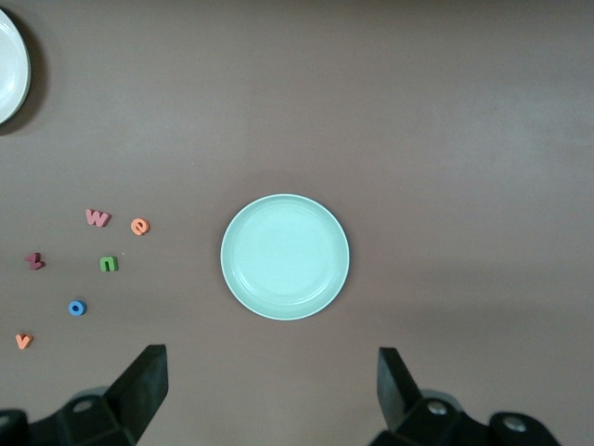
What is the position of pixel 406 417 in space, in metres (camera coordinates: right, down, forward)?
(0.032, 0.057, 0.105)

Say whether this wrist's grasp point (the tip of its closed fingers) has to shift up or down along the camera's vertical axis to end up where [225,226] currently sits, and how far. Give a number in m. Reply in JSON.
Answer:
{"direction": "up", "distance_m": 0.057}

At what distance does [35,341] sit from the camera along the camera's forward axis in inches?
24.12

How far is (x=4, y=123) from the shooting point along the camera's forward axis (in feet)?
1.870

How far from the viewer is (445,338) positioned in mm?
582

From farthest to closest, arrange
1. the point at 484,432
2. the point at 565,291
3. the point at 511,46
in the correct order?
the point at 565,291, the point at 511,46, the point at 484,432

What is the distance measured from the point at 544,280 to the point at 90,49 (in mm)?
797

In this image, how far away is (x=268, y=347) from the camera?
23.49 inches

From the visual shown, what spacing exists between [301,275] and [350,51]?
350mm

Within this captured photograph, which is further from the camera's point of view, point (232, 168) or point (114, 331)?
point (114, 331)

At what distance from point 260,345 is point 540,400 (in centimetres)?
47.2

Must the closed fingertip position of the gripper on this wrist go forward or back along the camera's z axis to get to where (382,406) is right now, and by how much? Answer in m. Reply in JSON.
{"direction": "back", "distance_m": 0.029}

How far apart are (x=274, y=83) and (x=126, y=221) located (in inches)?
12.70

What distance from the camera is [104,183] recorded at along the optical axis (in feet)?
1.884

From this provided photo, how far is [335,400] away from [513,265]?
0.364 m

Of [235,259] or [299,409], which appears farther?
[299,409]

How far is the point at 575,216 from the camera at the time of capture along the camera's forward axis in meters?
0.551

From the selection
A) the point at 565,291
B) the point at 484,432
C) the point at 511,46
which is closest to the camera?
the point at 484,432

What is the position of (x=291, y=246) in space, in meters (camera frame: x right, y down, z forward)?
(-0.012, 0.035, 0.570)

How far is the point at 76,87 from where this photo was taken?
0.558 metres

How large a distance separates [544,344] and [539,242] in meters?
0.167

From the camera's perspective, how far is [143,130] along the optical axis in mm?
562

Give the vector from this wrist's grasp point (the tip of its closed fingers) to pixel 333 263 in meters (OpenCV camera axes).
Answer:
(0.065, 0.001, 0.402)

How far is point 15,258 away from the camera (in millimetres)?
596

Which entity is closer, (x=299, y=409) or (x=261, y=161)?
(x=261, y=161)

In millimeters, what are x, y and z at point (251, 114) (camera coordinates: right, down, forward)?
(-73, -169, 552)

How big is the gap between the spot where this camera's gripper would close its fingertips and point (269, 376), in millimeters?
483
